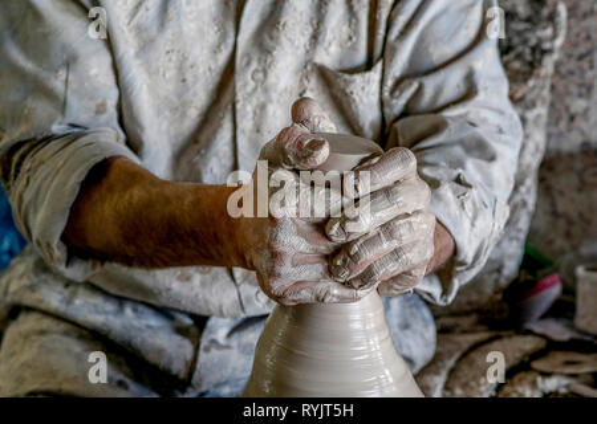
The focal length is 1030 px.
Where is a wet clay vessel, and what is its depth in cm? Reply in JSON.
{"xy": [331, 333], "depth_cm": 98.4}
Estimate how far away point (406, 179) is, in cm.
94.1
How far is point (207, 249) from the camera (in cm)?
109.3
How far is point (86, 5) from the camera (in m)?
1.232
